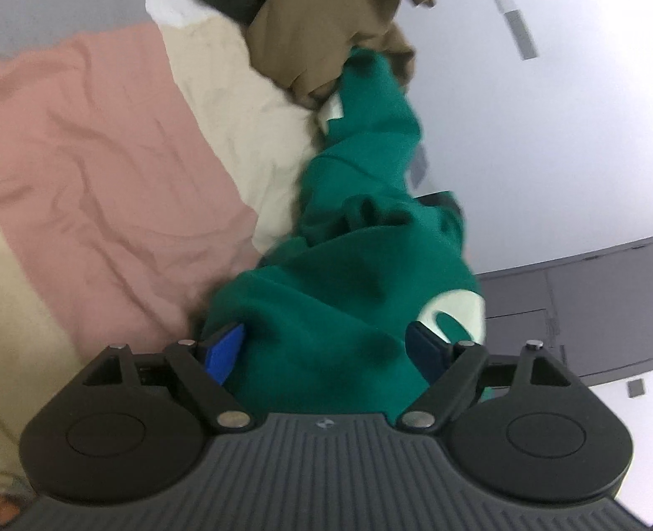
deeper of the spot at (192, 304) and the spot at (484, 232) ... The spot at (484, 232)
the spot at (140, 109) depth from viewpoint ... 18.2 centimetres
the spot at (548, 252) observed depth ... 159.2 centimetres
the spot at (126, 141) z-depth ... 17.3 centimetres
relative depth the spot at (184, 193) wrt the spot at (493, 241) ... -149.6 centimetres
